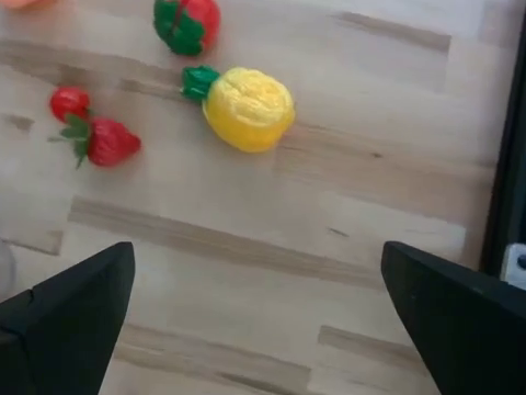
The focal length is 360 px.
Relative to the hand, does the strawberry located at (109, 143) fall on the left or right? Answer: left
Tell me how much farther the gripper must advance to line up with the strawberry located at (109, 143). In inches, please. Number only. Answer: 5
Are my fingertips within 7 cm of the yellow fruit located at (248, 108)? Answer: no
